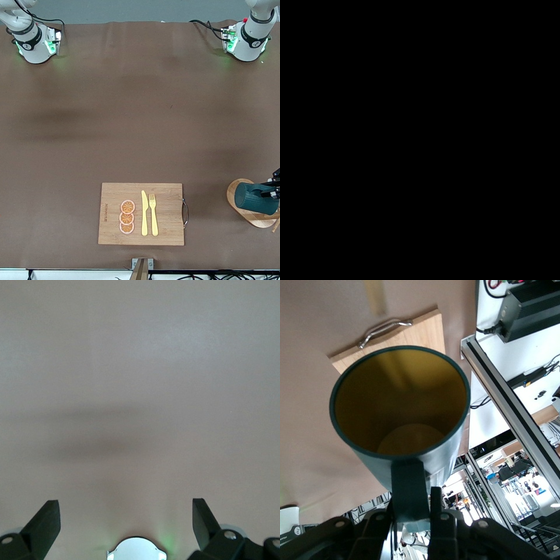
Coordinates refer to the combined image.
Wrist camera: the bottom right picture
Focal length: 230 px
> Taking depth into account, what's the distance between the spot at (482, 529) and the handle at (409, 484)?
4.0 cm
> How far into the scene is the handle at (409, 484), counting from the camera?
11.2 cm
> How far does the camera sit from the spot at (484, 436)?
155.6 cm
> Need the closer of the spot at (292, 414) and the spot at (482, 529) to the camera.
the spot at (482, 529)
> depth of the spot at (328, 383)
51.6 cm
